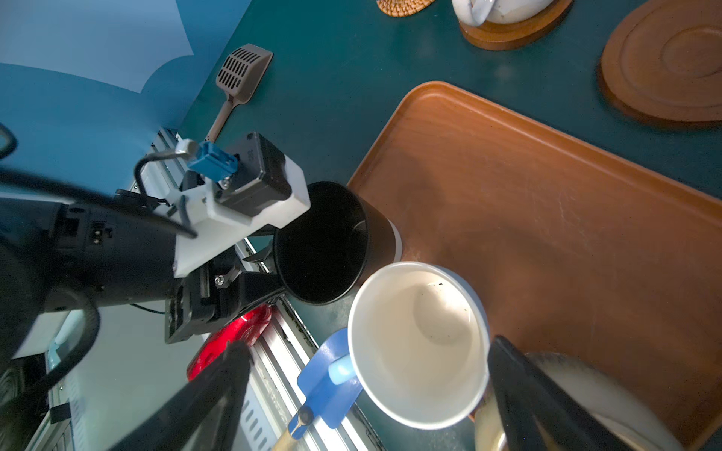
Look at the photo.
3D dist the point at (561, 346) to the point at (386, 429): 170 millimetres.
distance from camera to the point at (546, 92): 237 millimetres.
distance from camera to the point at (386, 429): 241 millimetres.
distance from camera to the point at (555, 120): 230 millimetres.
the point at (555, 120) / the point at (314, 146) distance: 270 millimetres.
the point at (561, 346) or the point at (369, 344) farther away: The point at (561, 346).
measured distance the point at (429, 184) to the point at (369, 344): 160 millimetres.
